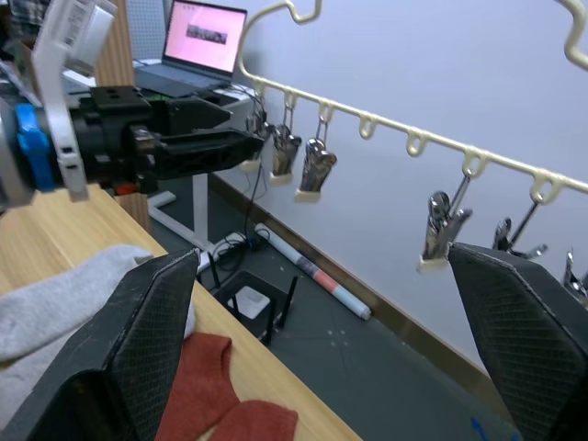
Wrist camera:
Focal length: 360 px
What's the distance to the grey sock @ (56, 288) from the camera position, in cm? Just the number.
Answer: 38.9
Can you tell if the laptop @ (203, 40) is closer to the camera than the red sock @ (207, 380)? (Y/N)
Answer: N
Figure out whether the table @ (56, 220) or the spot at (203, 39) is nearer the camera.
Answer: table @ (56, 220)
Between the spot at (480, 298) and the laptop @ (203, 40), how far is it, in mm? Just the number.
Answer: 1417
